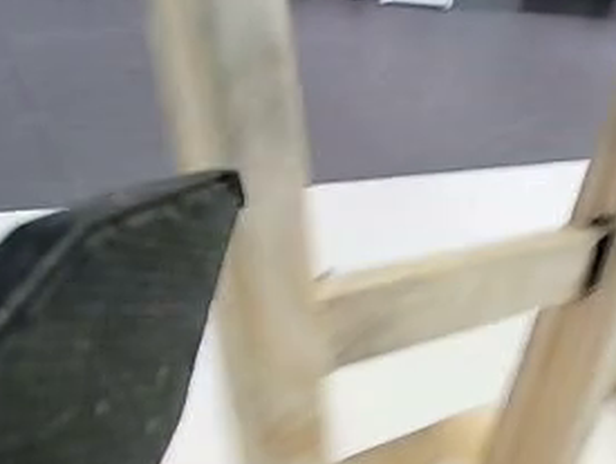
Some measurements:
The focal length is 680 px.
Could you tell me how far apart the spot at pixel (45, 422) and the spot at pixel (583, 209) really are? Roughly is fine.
Just about 7 in.
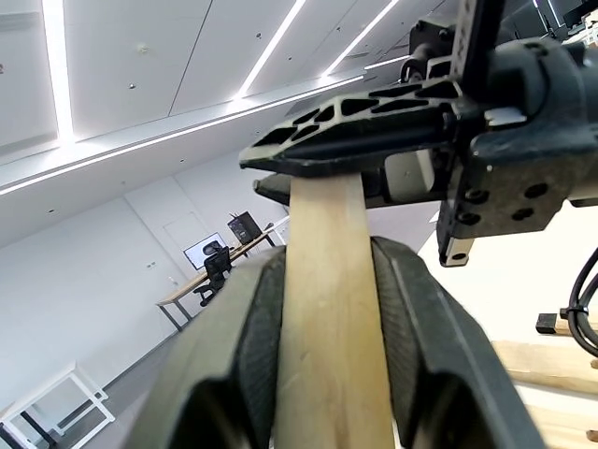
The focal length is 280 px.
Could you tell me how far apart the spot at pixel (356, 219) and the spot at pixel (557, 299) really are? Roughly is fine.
Just about 15 in.
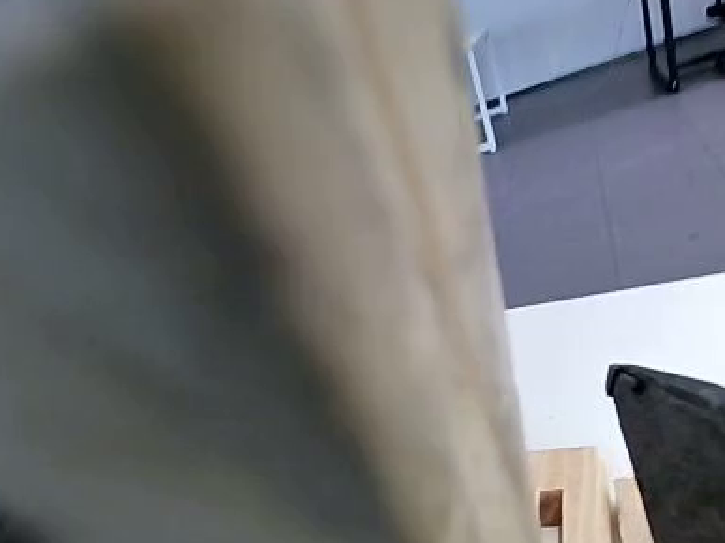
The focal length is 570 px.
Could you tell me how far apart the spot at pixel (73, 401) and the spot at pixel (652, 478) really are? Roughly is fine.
Just about 3 in.
